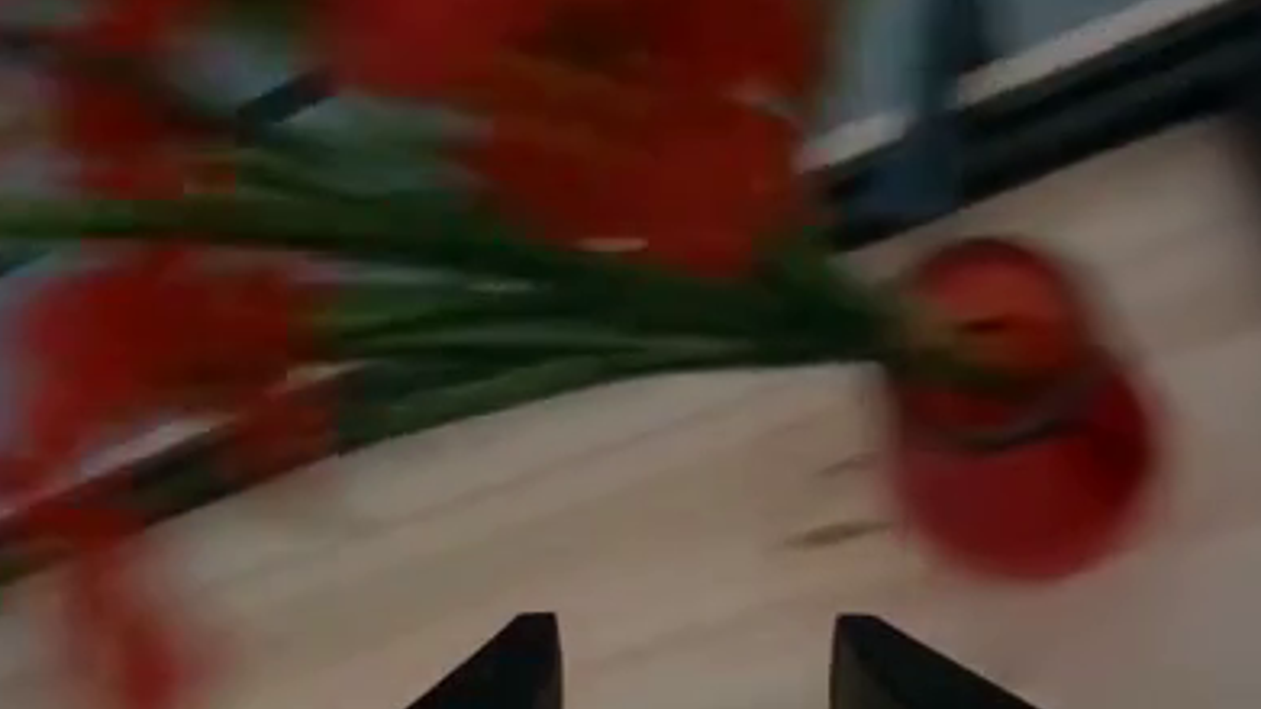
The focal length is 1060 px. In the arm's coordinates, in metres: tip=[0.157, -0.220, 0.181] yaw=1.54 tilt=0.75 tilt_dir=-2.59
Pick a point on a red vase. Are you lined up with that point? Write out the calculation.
Red vase: pixel (1017, 436)
Spot straight below the gripper: (979, 705)
Offset right in the picture ≈ 0.020 m
Offset up in the picture ≈ 0.060 m
Picture right, in the arm's axes = (cos(yaw), sin(yaw)) = (cos(1.54), sin(1.54)) = (0.031, 1.000)
Picture up, in the arm's axes = (-sin(yaw), cos(yaw)) = (-1.000, 0.031)
Move = offset right × picture right + offset up × picture up = 0.020 × (0.031, 1.000) + 0.060 × (-1.000, 0.031) = (-0.059, 0.022) m
Goal = tip + move = (0.157, -0.220) + (-0.059, 0.022) = (0.098, -0.198) m
Distance to move = √((-0.059)² + 0.022²) = 0.063 m
Lined up (within 0.02 m)? 0.063 ≥ 0.02, so no
